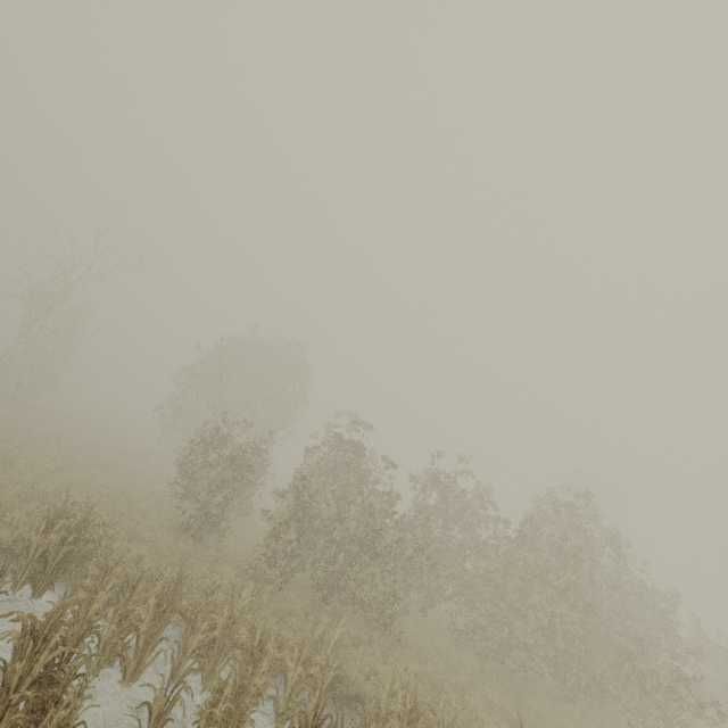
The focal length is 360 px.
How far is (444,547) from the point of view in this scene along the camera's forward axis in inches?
595

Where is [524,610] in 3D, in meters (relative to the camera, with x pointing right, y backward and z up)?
(6.01, -13.59, -9.20)

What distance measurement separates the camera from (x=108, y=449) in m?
25.1

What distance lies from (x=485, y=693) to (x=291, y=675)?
22.4ft

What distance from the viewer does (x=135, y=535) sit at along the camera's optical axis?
40.0 feet

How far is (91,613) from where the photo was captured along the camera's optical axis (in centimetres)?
711

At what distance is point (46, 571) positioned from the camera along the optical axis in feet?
26.5

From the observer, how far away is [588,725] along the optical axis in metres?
10.9

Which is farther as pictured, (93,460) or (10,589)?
(93,460)

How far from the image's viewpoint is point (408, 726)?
6656 mm

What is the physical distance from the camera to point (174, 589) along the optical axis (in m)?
8.72

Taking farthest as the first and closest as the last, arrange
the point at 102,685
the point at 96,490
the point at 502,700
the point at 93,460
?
the point at 93,460 → the point at 96,490 → the point at 502,700 → the point at 102,685

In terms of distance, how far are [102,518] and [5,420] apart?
1831 cm

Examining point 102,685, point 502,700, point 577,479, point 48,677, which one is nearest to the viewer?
point 48,677

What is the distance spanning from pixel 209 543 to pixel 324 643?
276 inches

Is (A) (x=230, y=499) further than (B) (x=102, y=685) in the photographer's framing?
Yes

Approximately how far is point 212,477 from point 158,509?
4350 millimetres

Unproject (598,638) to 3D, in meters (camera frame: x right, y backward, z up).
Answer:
(8.77, -13.59, -10.26)

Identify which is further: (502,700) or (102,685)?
(502,700)

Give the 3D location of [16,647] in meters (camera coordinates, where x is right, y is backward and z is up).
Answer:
(-4.98, -5.22, -4.07)
